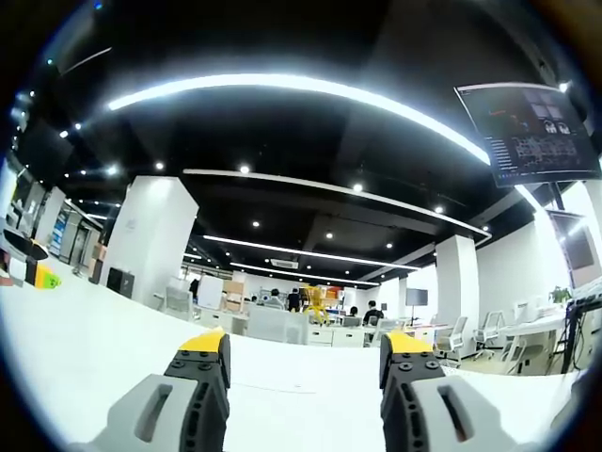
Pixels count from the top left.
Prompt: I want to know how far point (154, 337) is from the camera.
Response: I'd say 0.409 metres.

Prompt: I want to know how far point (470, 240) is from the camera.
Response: I'd say 3.268 metres.

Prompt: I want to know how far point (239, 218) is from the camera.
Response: I'd say 4.661 metres.

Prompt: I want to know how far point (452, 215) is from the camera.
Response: I'd say 3.249 metres.

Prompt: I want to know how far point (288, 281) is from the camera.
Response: I'd say 5.464 metres.

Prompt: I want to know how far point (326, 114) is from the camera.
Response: I'd say 2.030 metres.

